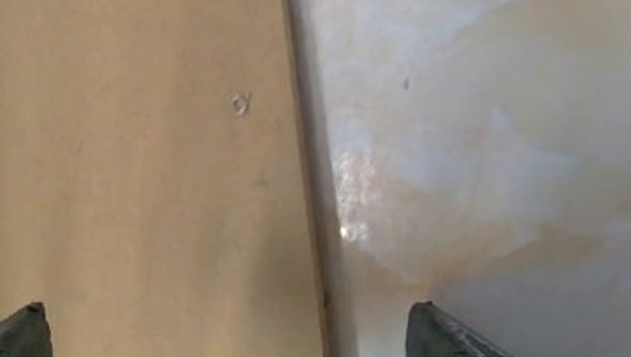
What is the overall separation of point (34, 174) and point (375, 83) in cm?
11.0

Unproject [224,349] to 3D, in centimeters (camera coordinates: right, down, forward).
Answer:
(-2.2, 4.0, 17.7)

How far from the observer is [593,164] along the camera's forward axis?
13.4 centimetres

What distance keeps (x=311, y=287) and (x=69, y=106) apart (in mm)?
88

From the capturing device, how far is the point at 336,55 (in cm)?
15.9

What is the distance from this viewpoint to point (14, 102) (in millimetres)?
215

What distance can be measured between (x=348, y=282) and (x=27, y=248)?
0.11 m

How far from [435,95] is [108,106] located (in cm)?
8.9

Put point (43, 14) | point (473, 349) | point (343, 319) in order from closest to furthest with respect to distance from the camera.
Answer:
1. point (473, 349)
2. point (343, 319)
3. point (43, 14)

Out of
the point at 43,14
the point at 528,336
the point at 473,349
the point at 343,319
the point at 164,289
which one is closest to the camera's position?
the point at 473,349

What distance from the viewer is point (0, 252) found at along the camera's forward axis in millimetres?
221

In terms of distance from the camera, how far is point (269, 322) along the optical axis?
0.555 ft

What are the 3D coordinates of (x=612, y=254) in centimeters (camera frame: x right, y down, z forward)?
(5.0, 1.3, 13.3)

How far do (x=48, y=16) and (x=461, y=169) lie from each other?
125mm

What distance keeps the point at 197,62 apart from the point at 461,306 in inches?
3.21

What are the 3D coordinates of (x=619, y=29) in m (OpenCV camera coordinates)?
(0.050, -0.025, 0.131)

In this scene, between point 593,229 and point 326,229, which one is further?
point 326,229

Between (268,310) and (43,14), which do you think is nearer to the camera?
(268,310)

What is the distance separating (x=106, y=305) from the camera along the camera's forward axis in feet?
0.65

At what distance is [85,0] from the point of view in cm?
19.8

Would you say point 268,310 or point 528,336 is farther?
point 268,310

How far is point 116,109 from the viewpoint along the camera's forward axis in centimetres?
19.3

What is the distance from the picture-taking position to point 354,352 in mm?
160
